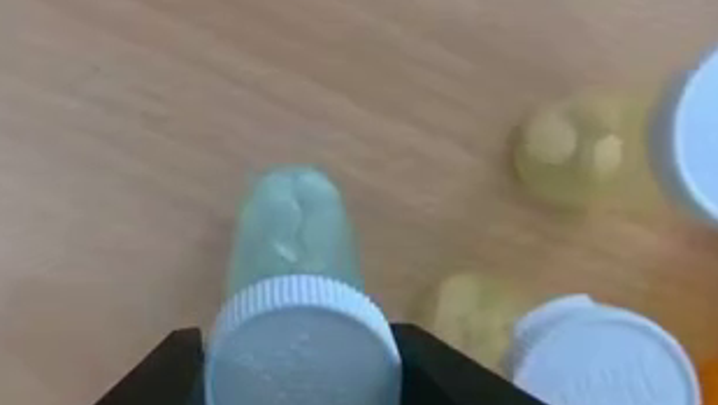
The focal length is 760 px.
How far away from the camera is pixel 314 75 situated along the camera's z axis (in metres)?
0.156

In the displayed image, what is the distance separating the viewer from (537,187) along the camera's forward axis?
0.543 ft

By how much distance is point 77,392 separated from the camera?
0.488 ft

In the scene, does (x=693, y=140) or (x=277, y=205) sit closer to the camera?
(x=693, y=140)

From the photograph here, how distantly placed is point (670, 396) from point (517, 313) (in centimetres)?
6.2

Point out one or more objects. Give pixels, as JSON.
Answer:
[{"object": "pale blue medicine bottle", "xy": [291, 252]}]

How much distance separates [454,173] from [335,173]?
0.025 m

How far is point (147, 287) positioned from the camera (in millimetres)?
151

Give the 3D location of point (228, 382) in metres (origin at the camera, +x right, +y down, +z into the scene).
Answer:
(-0.017, 0.023, 0.093)

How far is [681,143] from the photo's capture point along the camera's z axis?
10.5cm

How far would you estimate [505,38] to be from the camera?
0.534ft

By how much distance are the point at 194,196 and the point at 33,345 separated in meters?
0.046

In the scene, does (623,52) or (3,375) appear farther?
(623,52)

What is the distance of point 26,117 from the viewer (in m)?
0.145

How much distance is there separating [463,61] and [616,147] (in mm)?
37

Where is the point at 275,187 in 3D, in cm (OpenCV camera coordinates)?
(-1.7, -0.3, 15.2)

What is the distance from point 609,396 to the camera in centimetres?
10.3

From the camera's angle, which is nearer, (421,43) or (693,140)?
(693,140)
